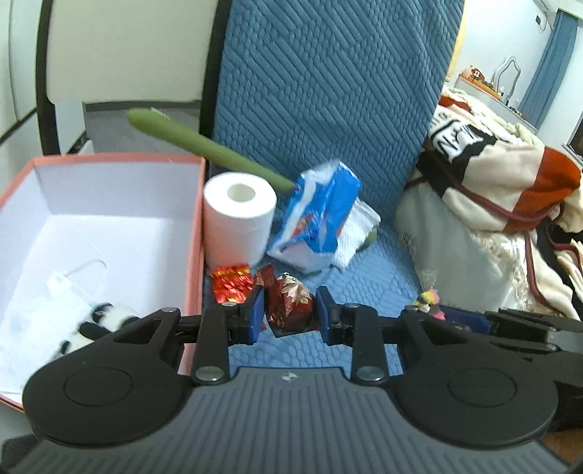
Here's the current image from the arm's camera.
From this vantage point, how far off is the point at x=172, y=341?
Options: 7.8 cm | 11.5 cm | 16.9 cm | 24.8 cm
7.8 cm
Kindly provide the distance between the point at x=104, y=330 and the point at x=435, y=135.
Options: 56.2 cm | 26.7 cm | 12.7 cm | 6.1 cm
56.2 cm
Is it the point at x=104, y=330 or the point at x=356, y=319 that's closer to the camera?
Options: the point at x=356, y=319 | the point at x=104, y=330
the point at x=356, y=319
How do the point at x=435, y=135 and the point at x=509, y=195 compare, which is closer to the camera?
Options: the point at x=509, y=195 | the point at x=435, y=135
the point at x=509, y=195
